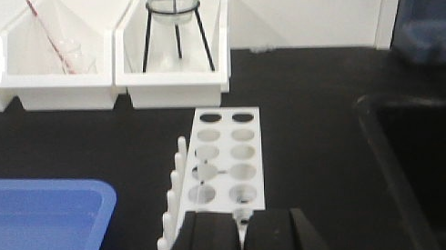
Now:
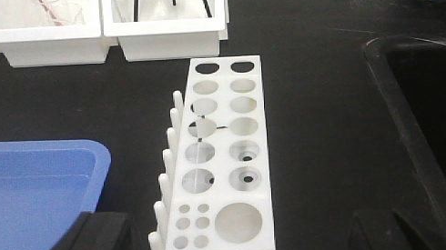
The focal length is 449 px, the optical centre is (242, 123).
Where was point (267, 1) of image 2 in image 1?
[266, 58]
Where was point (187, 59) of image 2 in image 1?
[192, 109]
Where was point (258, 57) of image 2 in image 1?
[257, 109]
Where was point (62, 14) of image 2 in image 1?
[76, 63]
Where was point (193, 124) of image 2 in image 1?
[195, 168]
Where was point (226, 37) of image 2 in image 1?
[227, 90]
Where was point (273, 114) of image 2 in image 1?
[269, 162]
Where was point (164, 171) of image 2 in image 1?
[167, 210]
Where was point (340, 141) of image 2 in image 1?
[332, 190]
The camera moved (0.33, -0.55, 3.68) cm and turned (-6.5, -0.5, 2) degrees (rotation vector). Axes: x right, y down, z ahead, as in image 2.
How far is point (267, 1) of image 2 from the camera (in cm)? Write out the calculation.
In image 1: (266, 58)
Lens distortion: small
Without the rotation = (266, 58) rotated by (6.5, 0.5, -2) degrees = (267, 4)
Shift in y = 4 - 1 = 3 px, too small to triangulate
Estimated depth ≈ 75.6 cm
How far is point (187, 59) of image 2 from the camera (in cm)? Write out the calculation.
In image 1: (192, 109)
Lens distortion: small
Without the rotation = (192, 109) rotated by (6.5, 0.5, -2) degrees = (194, 59)
Shift in x = 194 - 187 = 7 px, too small to triangulate
Estimated depth ≈ 62.7 cm
